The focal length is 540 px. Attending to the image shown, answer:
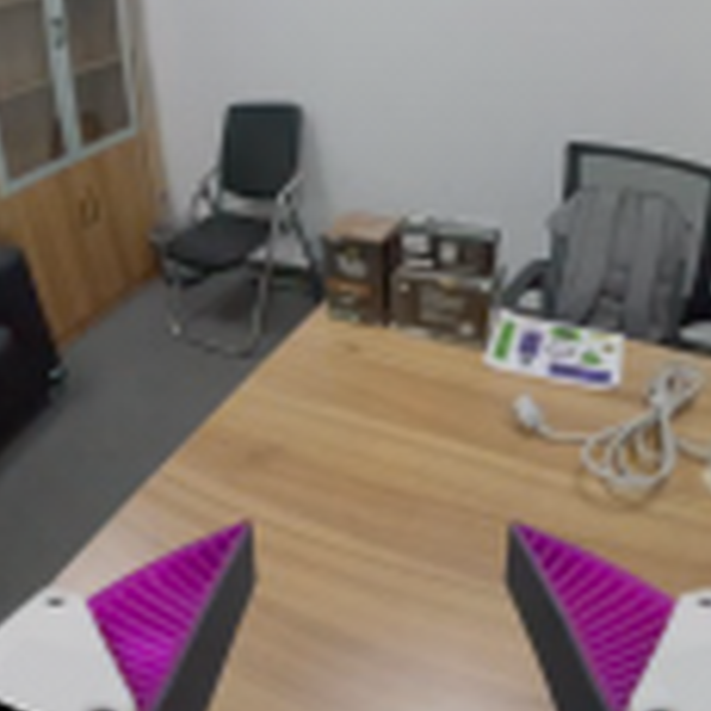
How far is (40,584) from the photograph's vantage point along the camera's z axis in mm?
1227

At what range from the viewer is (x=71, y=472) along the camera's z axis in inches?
61.53

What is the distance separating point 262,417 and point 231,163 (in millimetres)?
1642

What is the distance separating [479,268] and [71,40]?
188.5 cm

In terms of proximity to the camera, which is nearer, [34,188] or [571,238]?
[571,238]

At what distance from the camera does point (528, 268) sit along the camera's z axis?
3.900ft

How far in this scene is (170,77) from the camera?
2018 mm

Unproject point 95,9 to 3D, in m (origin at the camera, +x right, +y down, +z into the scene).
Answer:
(-1.054, -1.339, 1.620)

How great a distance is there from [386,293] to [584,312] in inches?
20.74

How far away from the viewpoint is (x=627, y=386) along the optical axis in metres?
0.67

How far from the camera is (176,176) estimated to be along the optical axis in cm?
233.3

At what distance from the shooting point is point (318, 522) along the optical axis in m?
0.55

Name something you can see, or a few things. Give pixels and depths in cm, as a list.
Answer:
- wooden desk (343, 472): 59.9 cm
- office chair (646, 163): 108.6 cm

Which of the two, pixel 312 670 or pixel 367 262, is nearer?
pixel 312 670

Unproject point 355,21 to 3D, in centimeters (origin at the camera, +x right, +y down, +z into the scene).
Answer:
(-1.4, -114.2, 160.8)

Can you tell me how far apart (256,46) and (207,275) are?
1.03m

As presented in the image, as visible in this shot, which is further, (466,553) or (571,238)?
(571,238)

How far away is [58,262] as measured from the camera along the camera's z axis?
1923 mm
